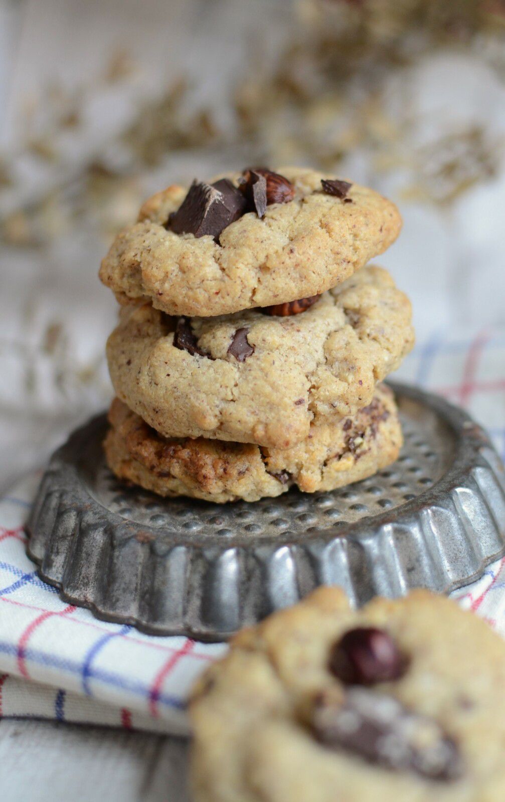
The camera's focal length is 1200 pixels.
whether the chocolate chip seen at (386, 734) is farther from the viewer than the top cookie seen at (249, 242)
Nope
What is the distance between the camera and the stack of cookie seen at (255, 337)?
Approximately 284mm
which one is more distant the spot at pixel (73, 588) or the spot at pixel (406, 683)
The spot at pixel (73, 588)
Could you estimate how far the spot at pixel (500, 677) is from the camera?
Approximately 234mm
What is the depth value of the spot at pixel (455, 628)?
Approximately 242mm
Q: distance between the chocolate chip seen at (386, 734) and the top cookie seen at (249, 242)?
Approximately 116mm
